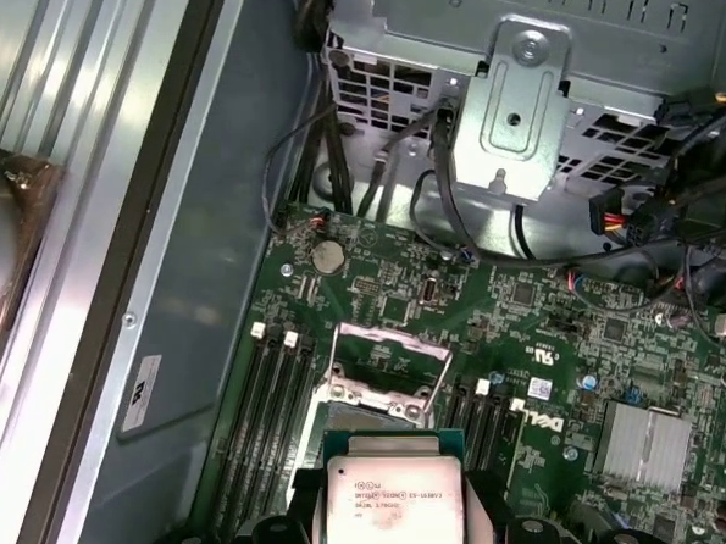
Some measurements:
Prompt: i need the depth for the cpu cover at [383, 371]
a: 501 mm b: 296 mm c: 851 mm
Response: b

Prompt: I'd like the distance from the camera to the spot at pixel [356, 255].
a: 116 mm b: 71 mm c: 188 mm d: 306 mm
Response: d

Prompt: Give the depth of the spot at pixel [67, 160] relative to the camera.
a: 346 mm b: 127 mm c: 569 mm d: 210 mm
Response: a

Prompt: How much farther than the spot at pixel [183, 212] is the spot at pixel [583, 283] from the camera?
a: 259 mm b: 133 mm
Response: b

Prompt: Estimate how far the spot at pixel [67, 160] lies from the cpu cover at [383, 371] in the physical scene.
a: 433 mm b: 171 mm c: 272 mm
Response: c

Prompt: Please tell me the depth of the spot at pixel [657, 284] as seen from the camera.
a: 782 mm b: 292 mm c: 1280 mm d: 478 mm
Response: b

